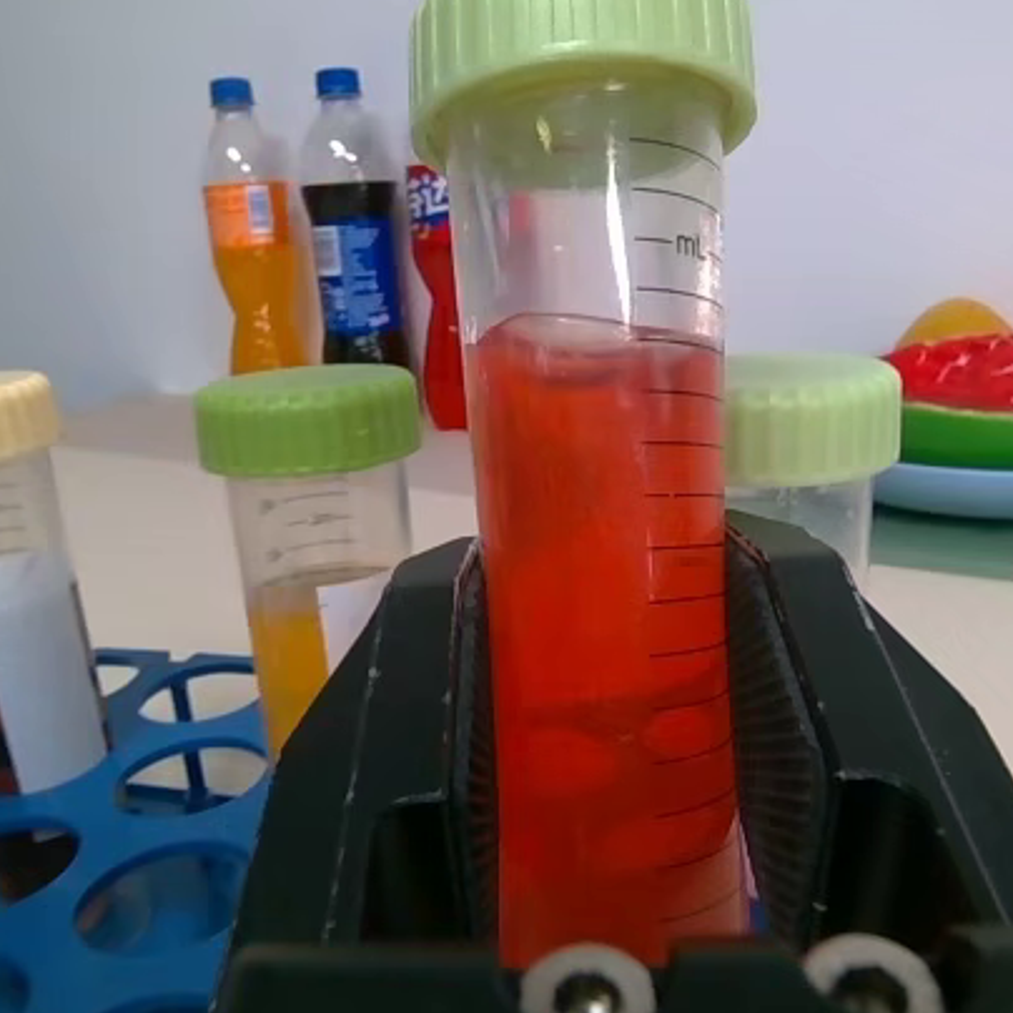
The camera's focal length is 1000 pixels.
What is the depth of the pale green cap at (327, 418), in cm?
14.7
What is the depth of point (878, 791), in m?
0.065
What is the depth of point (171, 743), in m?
0.195
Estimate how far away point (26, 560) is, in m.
0.175
